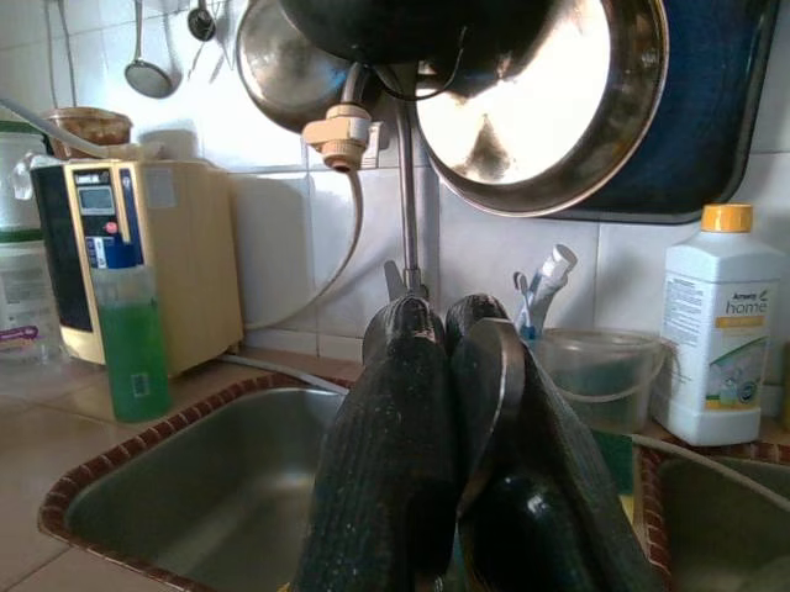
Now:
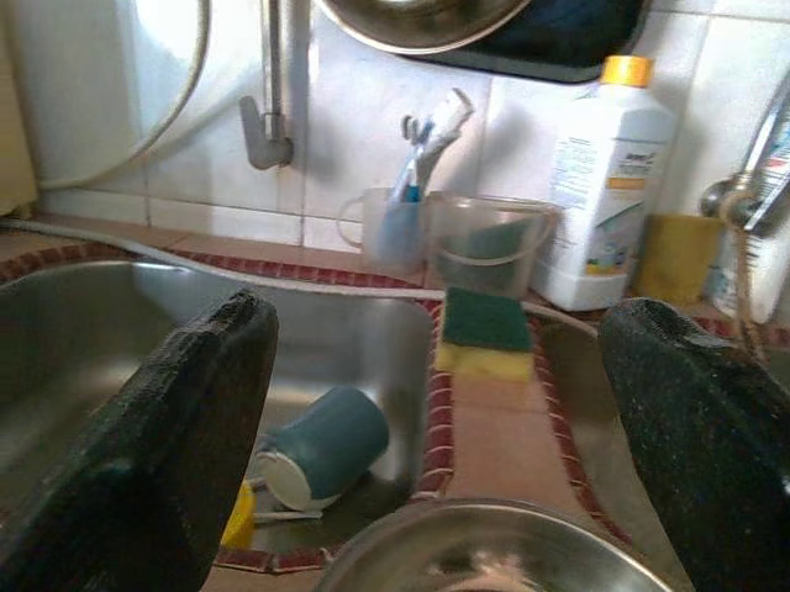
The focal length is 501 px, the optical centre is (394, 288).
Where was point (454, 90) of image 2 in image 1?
[558, 246]
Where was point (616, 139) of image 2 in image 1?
[719, 283]
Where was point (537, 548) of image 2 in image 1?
out of view
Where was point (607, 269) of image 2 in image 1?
[733, 404]
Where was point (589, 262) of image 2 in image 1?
[708, 397]
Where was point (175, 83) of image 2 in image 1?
[340, 249]
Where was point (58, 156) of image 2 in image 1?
[258, 305]
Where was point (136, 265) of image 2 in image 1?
[306, 391]
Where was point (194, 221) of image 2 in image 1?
[351, 352]
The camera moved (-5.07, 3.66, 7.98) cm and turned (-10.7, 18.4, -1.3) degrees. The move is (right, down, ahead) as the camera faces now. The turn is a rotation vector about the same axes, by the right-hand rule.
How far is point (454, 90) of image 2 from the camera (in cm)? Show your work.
In image 1: (558, 246)
Lens distortion: small
Corrected for the turn = (558, 246) rotated by (10.7, -18.4, 1.3) degrees = (396, 155)
Parallax in y = 155 - 90 = 65 px
Pixels from centre = 155 - 288 = -133 px
Depth = (focal length × move down - pixels from centre × move ahead) / parallax = (501 × 3.66 - (-133) × 7.98) / 65 = (1833.66 - (-1061.34)) / 65 = 2895 / 65 = 44.5 cm
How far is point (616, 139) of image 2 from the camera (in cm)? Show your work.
In image 1: (719, 283)
Lens distortion: small
Corrected for the turn = (719, 283) rotated by (10.7, -18.4, 1.3) degrees = (528, 199)
Parallax in x = 528 - 616 = -88 px
Pixels from centre = 528 - 394 = 134 px
Depth = (focal length × move right - pixels from centre × move ahead) / parallax = (501 × (-5.07) - 134 × 7.98) / (-88) = (-2540.07 - 1069.32) / (-88) = -3609.39 / (-88) = 41.0 cm
